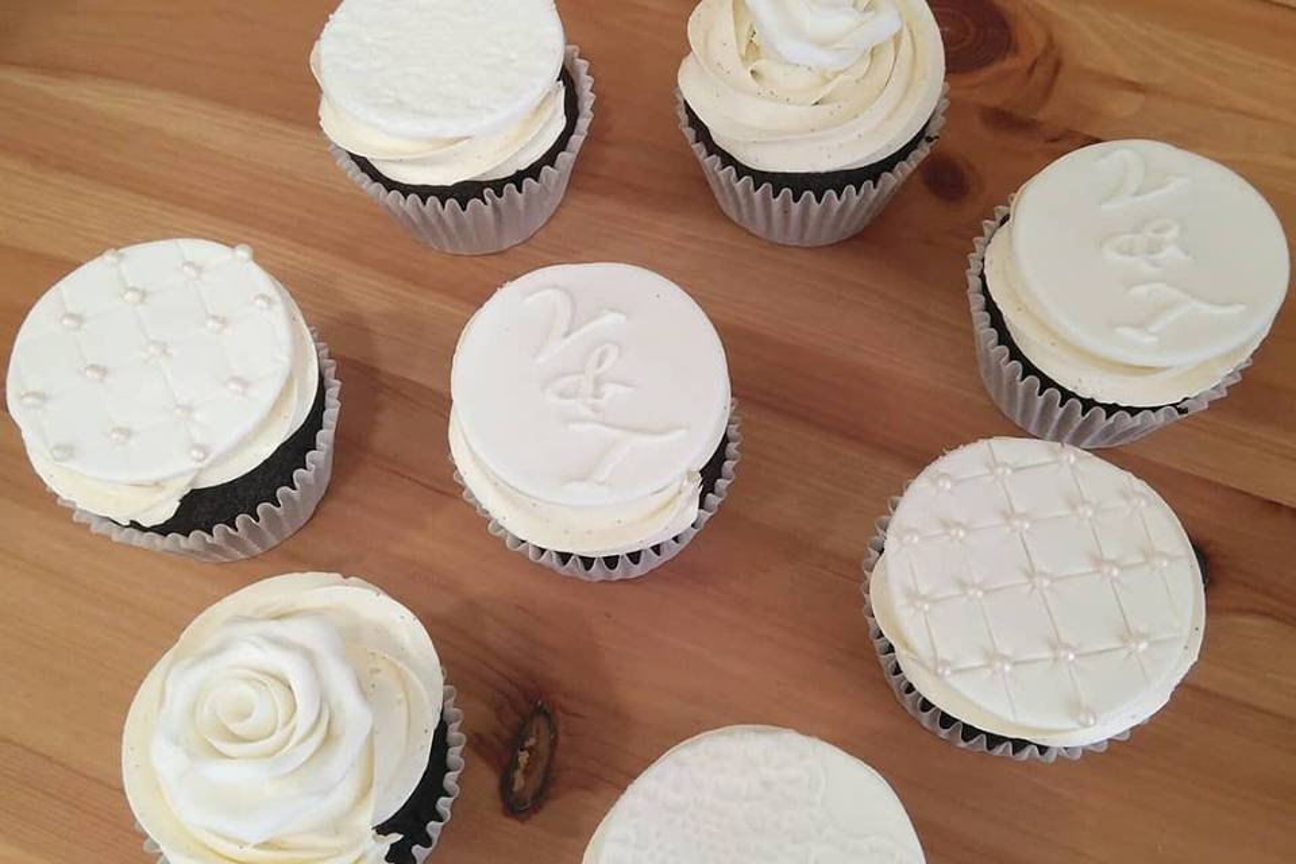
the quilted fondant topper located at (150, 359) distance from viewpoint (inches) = 15.8
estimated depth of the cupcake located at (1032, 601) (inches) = 14.9
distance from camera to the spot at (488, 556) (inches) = 16.9
